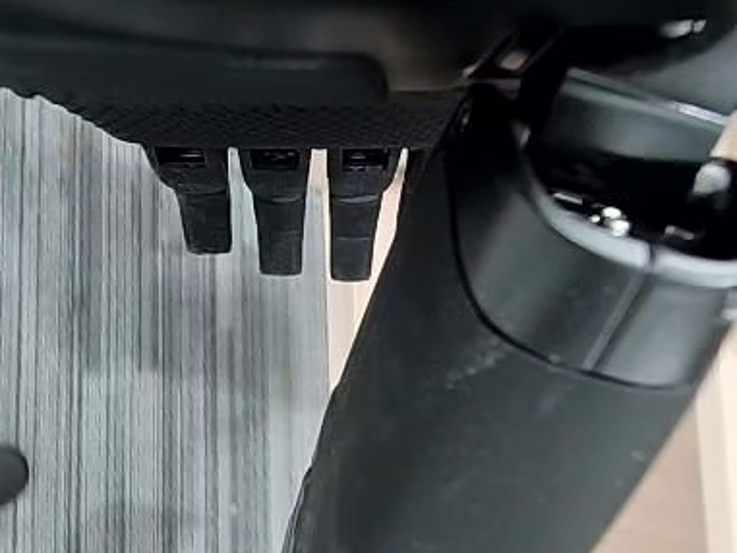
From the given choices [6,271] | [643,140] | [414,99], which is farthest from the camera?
[6,271]

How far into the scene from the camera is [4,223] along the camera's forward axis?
1.767 ft

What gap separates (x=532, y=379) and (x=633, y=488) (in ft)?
0.068

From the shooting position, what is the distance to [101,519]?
0.576 metres

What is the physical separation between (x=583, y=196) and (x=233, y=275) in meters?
0.622

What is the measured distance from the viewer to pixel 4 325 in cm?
53.5

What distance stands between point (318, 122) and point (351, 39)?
33 millimetres

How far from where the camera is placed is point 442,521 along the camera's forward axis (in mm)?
79

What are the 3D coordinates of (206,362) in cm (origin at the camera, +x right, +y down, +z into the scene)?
(-18.1, 9.5, 63.9)

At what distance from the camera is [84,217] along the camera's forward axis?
0.577 m

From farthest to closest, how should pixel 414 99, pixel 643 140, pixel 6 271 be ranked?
pixel 6 271
pixel 414 99
pixel 643 140

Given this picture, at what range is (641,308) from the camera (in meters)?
0.061

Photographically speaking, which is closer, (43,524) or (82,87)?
(82,87)

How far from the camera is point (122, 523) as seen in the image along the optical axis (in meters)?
0.587

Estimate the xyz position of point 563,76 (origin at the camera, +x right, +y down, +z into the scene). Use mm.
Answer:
(19, -20, 59)

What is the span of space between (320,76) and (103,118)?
0.044 m

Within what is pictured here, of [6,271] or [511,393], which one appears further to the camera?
[6,271]

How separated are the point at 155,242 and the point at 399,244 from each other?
58.9 cm

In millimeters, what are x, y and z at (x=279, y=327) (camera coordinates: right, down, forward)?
(-108, 60, 691)

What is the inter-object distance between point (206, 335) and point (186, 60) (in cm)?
61.0

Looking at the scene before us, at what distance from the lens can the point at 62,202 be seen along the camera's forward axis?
0.567 meters

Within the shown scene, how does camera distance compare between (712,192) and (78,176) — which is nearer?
(712,192)

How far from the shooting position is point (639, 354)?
6.4cm
